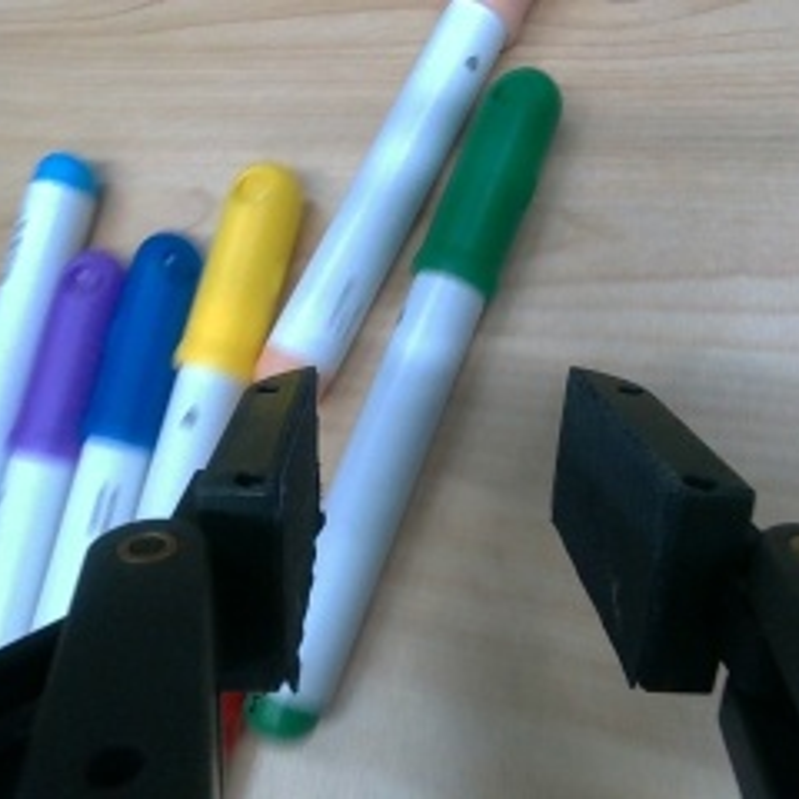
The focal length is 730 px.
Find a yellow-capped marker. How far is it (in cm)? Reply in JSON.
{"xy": [238, 284], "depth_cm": 14.6}
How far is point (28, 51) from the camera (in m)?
0.197
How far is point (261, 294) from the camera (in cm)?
14.6
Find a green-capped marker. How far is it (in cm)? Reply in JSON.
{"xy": [447, 314], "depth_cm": 13.3}
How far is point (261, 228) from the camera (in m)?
0.148
